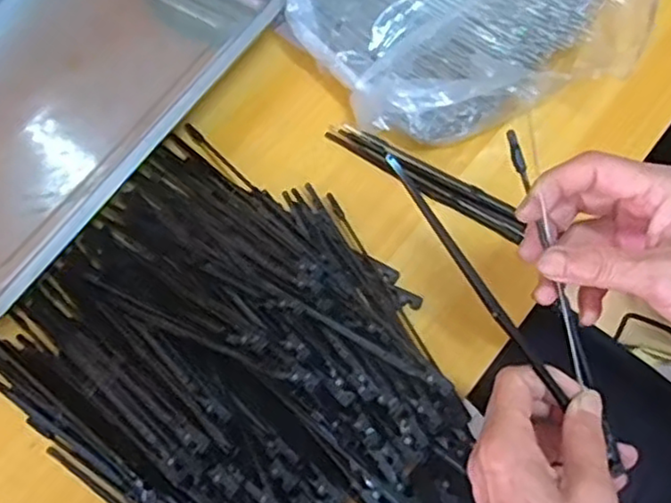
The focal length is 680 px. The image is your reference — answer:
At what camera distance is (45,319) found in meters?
0.45

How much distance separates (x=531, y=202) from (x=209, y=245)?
20.9 centimetres

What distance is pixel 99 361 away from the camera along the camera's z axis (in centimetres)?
41.9

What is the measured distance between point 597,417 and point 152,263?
275 millimetres

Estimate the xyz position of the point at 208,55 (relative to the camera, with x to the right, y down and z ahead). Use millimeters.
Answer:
(-99, -154, 538)

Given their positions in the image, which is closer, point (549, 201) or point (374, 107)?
point (549, 201)

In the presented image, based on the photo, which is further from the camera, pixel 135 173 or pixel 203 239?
pixel 135 173

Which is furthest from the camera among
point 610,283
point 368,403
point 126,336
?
point 126,336

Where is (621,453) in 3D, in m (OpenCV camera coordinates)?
(0.141, 0.100, 0.327)

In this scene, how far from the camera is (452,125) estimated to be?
0.47m

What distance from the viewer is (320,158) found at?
488 mm

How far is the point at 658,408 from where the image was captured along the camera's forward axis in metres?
0.44

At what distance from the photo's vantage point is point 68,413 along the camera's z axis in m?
0.41

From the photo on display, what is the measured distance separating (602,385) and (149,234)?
1.036ft

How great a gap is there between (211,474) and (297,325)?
9.2 cm

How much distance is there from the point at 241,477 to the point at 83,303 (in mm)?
159

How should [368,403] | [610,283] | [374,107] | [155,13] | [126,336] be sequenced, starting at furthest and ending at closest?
[155,13], [374,107], [126,336], [368,403], [610,283]

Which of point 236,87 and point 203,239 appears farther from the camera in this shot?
point 236,87

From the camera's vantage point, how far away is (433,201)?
46.9 centimetres

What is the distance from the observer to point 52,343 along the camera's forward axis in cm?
44.0

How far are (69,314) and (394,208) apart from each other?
0.22 m

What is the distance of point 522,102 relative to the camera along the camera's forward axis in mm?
465

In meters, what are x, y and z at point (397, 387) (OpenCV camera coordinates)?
(0.036, 0.078, 0.386)
